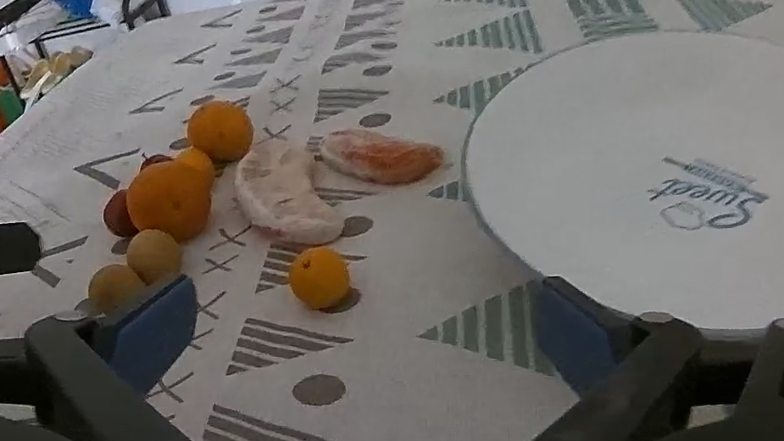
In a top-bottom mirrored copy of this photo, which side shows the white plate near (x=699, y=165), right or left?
right
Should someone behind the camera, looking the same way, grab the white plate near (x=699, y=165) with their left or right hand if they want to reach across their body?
left
